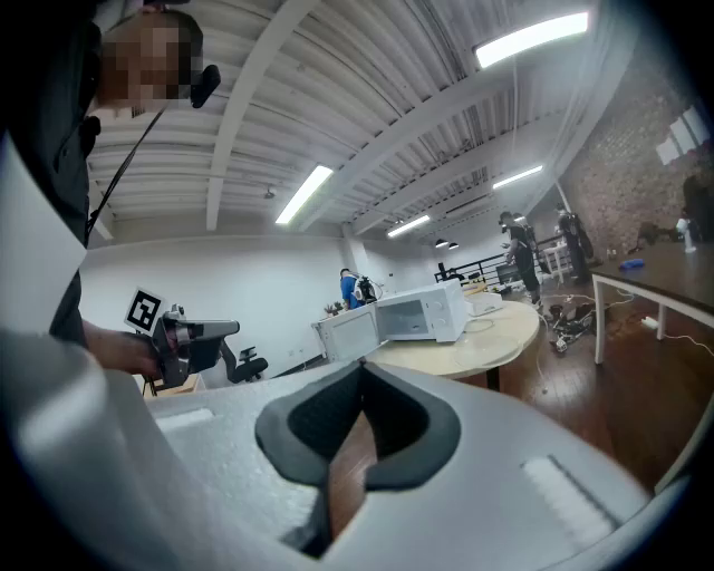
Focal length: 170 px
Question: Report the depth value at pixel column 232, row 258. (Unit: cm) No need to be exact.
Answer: Looks like 244 cm.

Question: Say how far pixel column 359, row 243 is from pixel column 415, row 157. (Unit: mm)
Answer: I get 2448 mm.

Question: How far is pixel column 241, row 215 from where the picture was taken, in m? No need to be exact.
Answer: Somewhere near 2.53 m.

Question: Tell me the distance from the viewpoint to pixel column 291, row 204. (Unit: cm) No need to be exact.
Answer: Looks like 187 cm.

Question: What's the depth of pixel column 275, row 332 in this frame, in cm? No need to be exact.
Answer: Somewhere near 266 cm.

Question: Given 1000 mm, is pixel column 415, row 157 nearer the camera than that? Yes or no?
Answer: No

